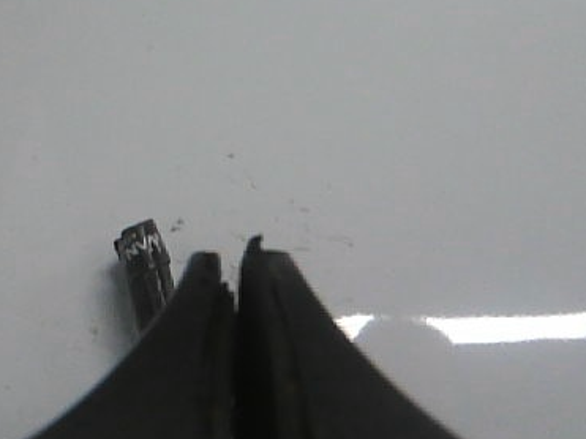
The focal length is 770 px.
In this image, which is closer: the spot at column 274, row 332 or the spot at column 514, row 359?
The spot at column 274, row 332.
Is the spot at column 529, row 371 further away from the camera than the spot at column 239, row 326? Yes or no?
Yes.
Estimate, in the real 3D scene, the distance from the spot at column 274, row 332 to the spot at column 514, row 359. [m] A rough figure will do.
About 0.27 m.
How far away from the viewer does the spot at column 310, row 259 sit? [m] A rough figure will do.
About 0.36 m.
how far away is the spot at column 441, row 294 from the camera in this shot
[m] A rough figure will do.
About 0.35 m.
